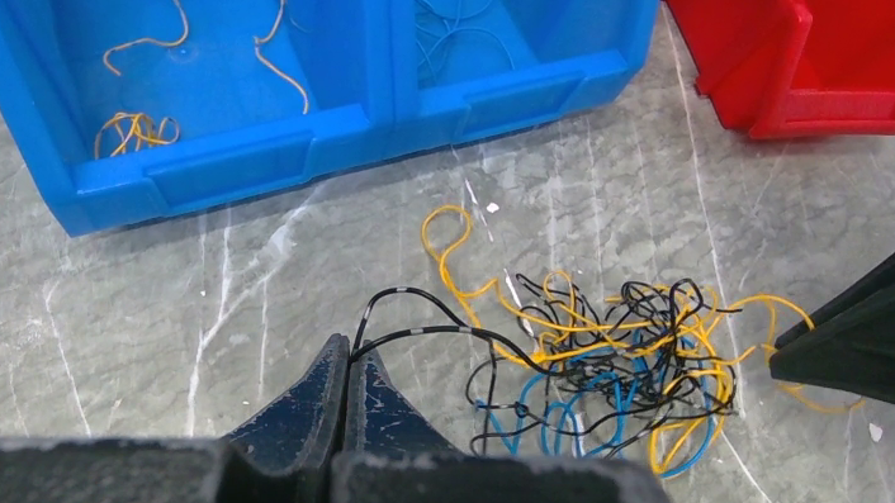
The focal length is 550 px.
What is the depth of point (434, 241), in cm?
29.9
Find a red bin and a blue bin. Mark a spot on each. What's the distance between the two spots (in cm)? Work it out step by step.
Red bin: at (803, 41), depth ~ 30.6 cm
Blue bin: at (552, 24), depth ~ 33.7 cm
Offset across the image ~ 13.5 cm
Depth offset = 33.7 - 30.6 = 3.1 cm
Straight-line distance = sqrt(offset across the image**2 + depth offset**2) = sqrt(13.5**2 + 3.1**2) = 13.9 cm
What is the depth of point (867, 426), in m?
0.30
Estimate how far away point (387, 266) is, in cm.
28.9
